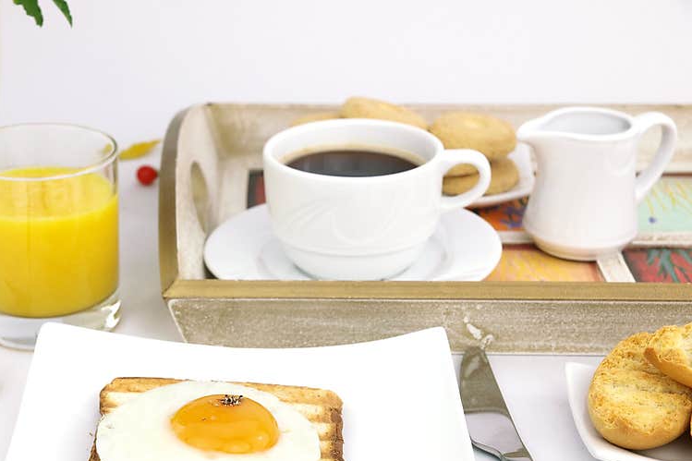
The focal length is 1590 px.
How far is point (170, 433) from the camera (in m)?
0.649
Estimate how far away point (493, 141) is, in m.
0.918
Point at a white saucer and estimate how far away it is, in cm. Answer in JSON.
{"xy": [270, 262], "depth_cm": 83.5}
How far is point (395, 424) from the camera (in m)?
0.691
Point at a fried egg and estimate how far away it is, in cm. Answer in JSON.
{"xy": [207, 442], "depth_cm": 63.6}
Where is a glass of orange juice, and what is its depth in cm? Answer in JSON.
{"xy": [41, 227], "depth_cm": 77.3}
